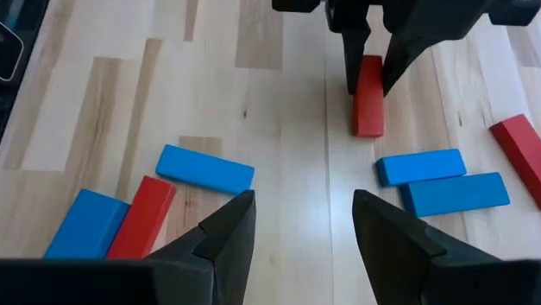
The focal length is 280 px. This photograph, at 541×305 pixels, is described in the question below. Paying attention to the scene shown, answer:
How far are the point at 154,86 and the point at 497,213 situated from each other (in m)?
0.33

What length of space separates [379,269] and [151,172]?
0.662 ft

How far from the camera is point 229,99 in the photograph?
0.859 ft

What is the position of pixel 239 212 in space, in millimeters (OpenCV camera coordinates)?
(-9, 18, 84)

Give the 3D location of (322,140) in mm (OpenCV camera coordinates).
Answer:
(47, -11, 256)

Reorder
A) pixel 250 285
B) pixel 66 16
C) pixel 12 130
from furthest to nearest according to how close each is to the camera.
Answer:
pixel 66 16
pixel 12 130
pixel 250 285

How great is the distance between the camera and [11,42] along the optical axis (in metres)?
0.24

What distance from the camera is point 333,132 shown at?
260 mm

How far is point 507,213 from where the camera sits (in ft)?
0.81

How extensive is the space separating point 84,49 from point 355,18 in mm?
244

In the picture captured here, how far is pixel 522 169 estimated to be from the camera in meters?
0.26

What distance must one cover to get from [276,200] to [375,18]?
23.0 cm

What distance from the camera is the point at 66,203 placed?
8.72 inches

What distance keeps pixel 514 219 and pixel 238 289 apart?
28.5 cm

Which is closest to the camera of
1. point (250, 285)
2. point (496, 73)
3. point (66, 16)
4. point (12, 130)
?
point (250, 285)

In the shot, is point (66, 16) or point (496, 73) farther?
point (496, 73)

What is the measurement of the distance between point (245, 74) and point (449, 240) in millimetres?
237

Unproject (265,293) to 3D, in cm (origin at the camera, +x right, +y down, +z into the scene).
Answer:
(-0.4, 10.7, 21.2)

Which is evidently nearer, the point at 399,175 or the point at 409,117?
the point at 399,175

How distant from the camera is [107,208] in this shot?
19.6 cm

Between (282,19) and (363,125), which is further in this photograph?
(282,19)

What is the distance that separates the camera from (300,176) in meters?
0.24

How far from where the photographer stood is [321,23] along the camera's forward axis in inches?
11.79
